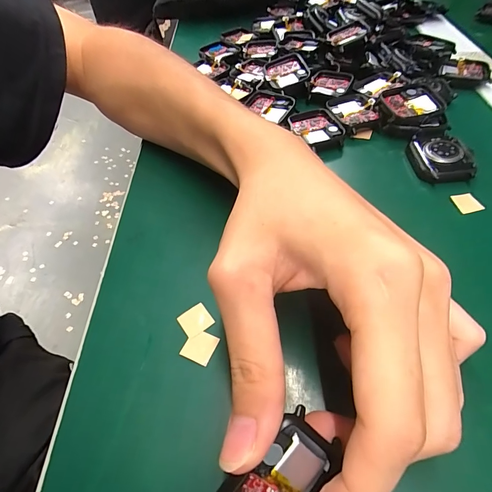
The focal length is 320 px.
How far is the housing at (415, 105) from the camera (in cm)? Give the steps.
Opposite edges: (382, 116), (441, 100)
Real size ≈ 4.8 cm
Apparent size = sqrt((441 - 382)^2 + (116 - 100)^2) = 61 px
Depth = focal length * real size / apparent size = 320 * 4.8 / 61 = 25.2 cm
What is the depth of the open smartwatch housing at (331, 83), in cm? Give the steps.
Opposite edges: (310, 80), (350, 85)
Real size ≈ 3.7 cm
Apparent size = sqrt((350 - 310)^2 + (85 - 80)^2) = 40 px
Depth = focal length * real size / apparent size = 320 * 3.7 / 40 = 29.6 cm
